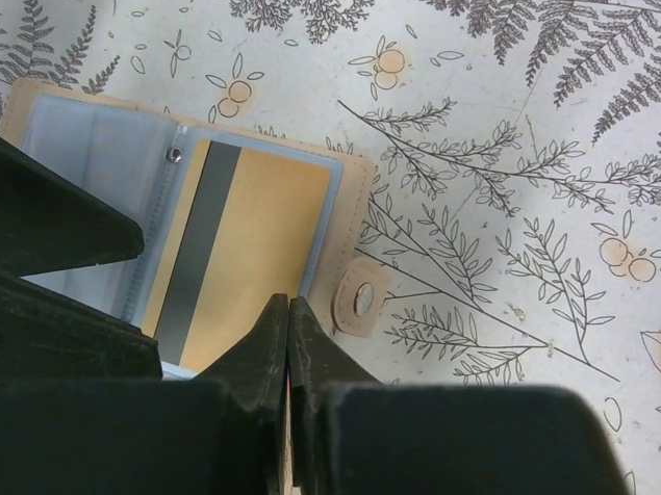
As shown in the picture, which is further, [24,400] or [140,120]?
[140,120]

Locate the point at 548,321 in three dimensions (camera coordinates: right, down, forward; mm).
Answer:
(75, 26, 162)

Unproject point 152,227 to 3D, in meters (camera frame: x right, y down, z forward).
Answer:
(-0.069, -0.008, 0.169)

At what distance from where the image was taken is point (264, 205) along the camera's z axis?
0.549 feet

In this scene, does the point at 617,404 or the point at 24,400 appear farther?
the point at 617,404

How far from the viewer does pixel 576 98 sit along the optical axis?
0.170 meters

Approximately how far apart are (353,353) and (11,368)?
11.0 centimetres

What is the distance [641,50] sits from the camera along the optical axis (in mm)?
170

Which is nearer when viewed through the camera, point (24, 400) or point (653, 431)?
point (24, 400)

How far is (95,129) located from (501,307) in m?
0.168

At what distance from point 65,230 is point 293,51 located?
0.364 feet

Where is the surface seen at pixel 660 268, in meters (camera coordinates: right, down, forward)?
(0.111, 0.007, 0.161)

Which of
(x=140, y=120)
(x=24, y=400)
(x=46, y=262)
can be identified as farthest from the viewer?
(x=140, y=120)

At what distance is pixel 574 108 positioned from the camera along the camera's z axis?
17.0 centimetres

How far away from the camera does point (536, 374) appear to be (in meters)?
0.161

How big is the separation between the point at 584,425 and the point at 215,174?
0.156m

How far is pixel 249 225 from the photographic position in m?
0.167

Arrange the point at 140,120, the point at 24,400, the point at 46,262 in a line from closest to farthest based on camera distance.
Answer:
the point at 24,400 → the point at 46,262 → the point at 140,120

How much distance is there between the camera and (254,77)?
18.1 cm

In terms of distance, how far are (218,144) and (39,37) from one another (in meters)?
0.106

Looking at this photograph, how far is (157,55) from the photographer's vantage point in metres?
0.186

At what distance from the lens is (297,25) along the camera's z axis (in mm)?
182

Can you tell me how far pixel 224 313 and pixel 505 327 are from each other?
3.96 inches
